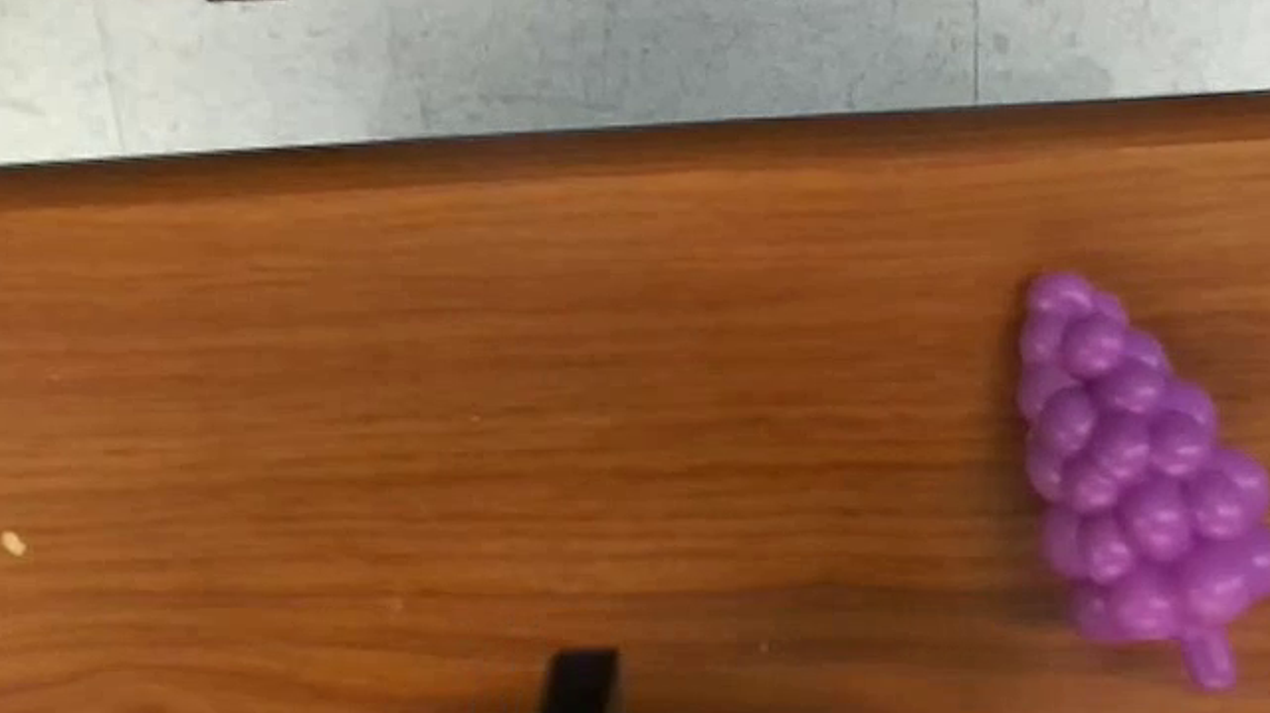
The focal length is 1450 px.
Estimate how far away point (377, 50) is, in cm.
98.3
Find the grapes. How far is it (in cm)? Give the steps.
Position in the image: (1146, 480)
Edges: (1044, 276), (1233, 682)
Span in the image = sqrt((1233 - 1044)^2 + (682 - 276)^2) = 448 px
Actual span: about 8.2 cm
Distance = focal length * actual span / span in the image = 1450 * 8.2 / 448 = 26.5 cm
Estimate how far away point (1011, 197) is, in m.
0.275
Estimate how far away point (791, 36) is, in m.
0.953
